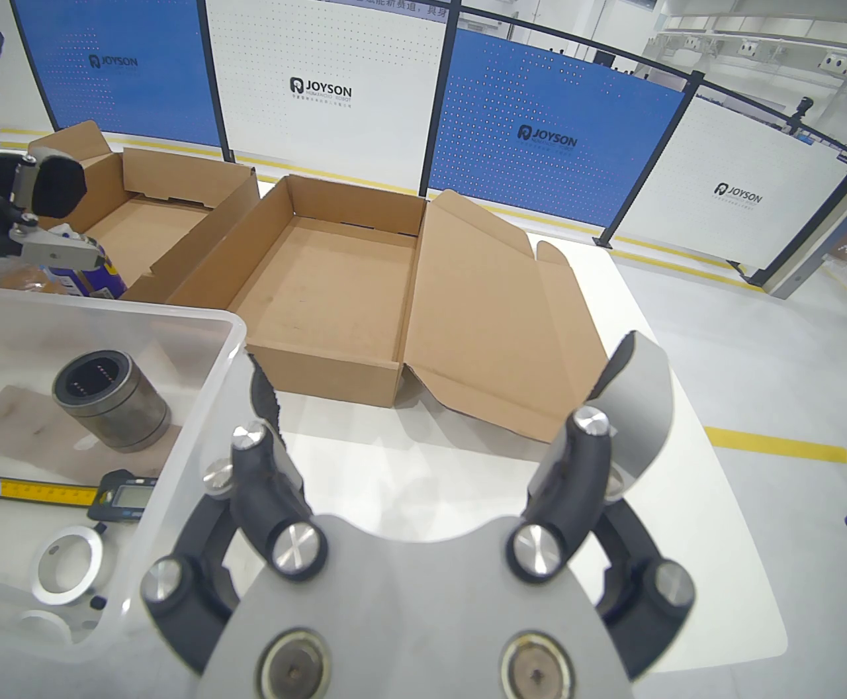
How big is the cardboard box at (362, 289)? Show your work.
Physical size ≈ 48.3 cm
Edge pixels: (204, 259), (598, 335)
Size in pixels = √((598 − 204)² + (335 − 259)²) = 401 px
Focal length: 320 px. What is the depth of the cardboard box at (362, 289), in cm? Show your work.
Depth = focal length × physical size ÷ size in pixels = 320 × 48.3 ÷ 401 = 38.5 cm
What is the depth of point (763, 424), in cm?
139.1
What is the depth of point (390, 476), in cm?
26.7
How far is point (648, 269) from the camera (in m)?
2.213
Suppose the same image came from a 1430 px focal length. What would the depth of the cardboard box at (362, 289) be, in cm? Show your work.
Depth = focal length × physical size ÷ size in pixels = 1430 × 48.3 ÷ 401 = 172.2 cm
